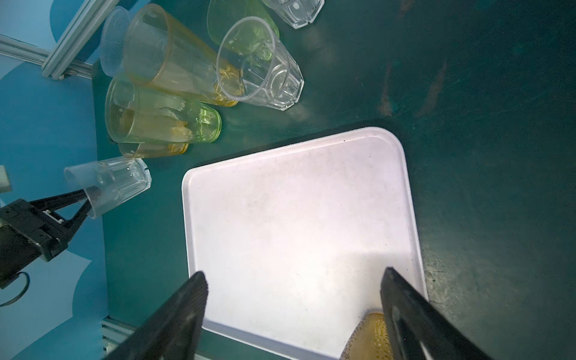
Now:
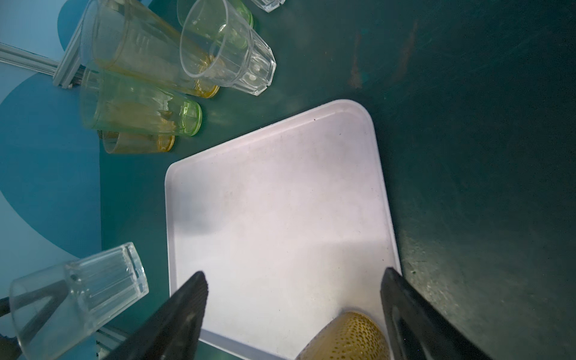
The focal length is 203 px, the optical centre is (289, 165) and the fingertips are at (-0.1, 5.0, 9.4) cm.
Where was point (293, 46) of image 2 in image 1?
[321, 66]
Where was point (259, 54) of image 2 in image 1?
[292, 75]
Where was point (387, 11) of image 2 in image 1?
[419, 47]
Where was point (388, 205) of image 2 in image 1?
[415, 224]
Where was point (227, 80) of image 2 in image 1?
[263, 100]
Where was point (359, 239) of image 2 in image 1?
[385, 250]
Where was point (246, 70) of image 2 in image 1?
[281, 90]
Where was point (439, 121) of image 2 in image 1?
[462, 154]
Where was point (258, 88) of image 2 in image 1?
[285, 104]
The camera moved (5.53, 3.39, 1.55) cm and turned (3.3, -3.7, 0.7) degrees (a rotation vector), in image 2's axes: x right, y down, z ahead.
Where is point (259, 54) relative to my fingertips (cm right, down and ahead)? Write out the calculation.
In image 1: (292, 75)
Lens distortion: small
Without the rotation = (292, 75) rotated by (-3.3, 3.7, -0.7) degrees = (304, 88)
Parallax in x = 304 - 259 = 45 px
Pixels from centre = 304 - 289 = 15 px
Depth = (focal length * move right - pixels from centre * move ahead) / parallax = (203 * 5.53 - 15 * 1.55) / 45 = (1122.59 - 23.25) / 45 = 1099.34 / 45 = 24.4 cm
Right of the camera ~ -3.6 cm
Down from the camera ~ -12.5 cm
From the fingertips = (right, down, depth) - fingertips = (-3.6, -12.5, 24.4) - (-0.1, 5.0, 9.4) = (-3.5, -17.5, 15.0) cm
Would the fingertips close on that exact spot? no
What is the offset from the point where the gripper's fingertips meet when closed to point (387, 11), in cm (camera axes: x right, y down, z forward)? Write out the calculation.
In image 1: (419, 47)
Lens distortion: small
Without the rotation = (419, 47) rotated by (-3.3, 3.7, -0.7) degrees = (432, 56)
Parallax in x = 432 - 387 = 45 px
Pixels from centre = 432 - 289 = 143 px
Depth = (focal length * move right - pixels from centre * move ahead) / parallax = (203 * 5.53 - 143 * 1.55) / 45 = (1122.59 - 221.65) / 45 = 900.94 / 45 = 20.0 cm
Right of the camera ~ 9.7 cm
Down from the camera ~ -14.2 cm
From the fingertips = (right, down, depth) - fingertips = (9.7, -14.2, 20.0) - (-0.1, 5.0, 9.4) = (9.8, -19.2, 10.6) cm
Would the fingertips close on that exact spot? no
